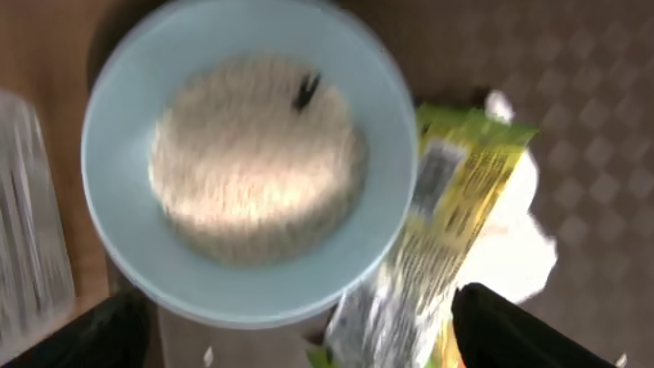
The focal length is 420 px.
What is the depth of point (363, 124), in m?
0.18
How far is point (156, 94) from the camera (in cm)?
17.8
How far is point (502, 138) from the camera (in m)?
0.16
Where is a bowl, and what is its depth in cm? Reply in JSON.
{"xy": [236, 18], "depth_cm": 16.5}
